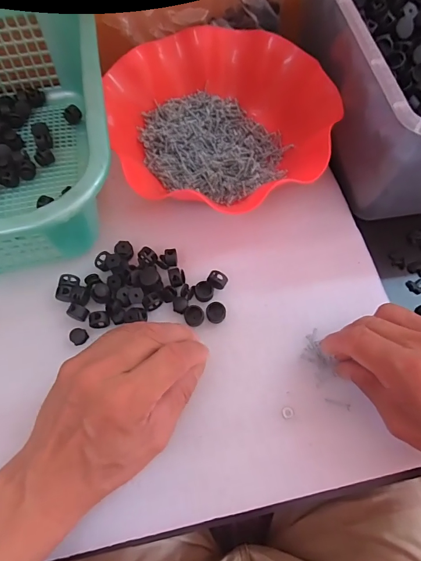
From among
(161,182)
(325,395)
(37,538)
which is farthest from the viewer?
(161,182)

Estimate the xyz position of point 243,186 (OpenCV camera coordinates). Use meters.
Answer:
(0.032, -0.090, 0.346)

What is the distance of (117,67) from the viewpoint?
1.204 feet

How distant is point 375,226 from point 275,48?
212 mm

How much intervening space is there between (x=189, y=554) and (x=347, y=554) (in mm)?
166

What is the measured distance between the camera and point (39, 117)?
41.9 cm

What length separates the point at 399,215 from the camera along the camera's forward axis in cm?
35.7

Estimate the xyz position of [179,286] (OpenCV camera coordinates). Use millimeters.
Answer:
(-27, 5, 317)

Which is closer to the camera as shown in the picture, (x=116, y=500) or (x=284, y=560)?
(x=116, y=500)

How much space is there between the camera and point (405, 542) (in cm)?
35.3

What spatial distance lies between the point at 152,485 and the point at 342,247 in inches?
10.40

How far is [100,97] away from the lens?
292 mm

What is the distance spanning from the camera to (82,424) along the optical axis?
0.202 meters

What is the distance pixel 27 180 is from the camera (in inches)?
14.48

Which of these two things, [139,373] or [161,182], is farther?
[161,182]

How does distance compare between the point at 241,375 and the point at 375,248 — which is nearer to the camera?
the point at 241,375

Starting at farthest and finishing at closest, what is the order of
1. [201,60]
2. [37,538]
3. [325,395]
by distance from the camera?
[201,60] > [325,395] > [37,538]

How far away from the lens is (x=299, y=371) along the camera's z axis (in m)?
0.294

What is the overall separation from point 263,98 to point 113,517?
0.416 meters

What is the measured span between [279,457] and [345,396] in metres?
0.070

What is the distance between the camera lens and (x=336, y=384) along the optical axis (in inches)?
11.43

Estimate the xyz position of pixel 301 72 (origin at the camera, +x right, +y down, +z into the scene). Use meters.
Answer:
(0.093, -0.214, 0.369)

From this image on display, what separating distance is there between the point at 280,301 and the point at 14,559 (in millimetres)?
252
